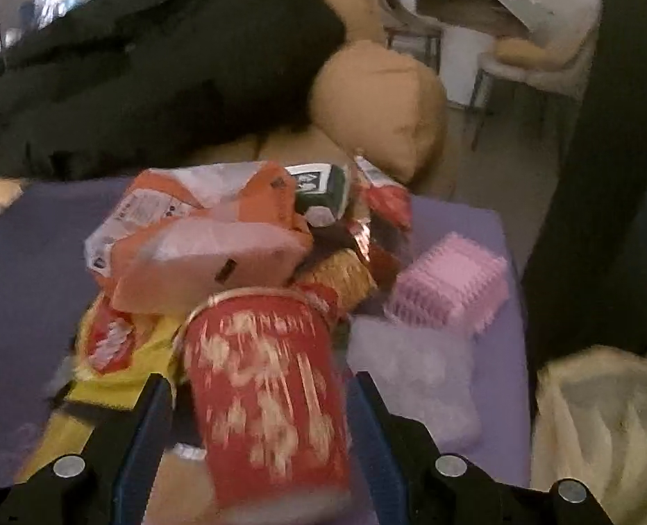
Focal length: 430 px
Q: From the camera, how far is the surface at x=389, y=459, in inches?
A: That's 3.2 in.
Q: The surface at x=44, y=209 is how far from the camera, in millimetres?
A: 395 mm.
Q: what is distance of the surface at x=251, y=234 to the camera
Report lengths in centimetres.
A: Roughly 20.1 cm from the viewpoint.
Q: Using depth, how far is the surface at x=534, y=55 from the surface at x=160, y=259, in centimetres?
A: Straight line: 208.6 cm.
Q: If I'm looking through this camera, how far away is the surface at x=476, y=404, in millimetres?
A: It's roughly 228 mm from the lens.
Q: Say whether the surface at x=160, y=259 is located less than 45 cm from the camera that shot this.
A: Yes.
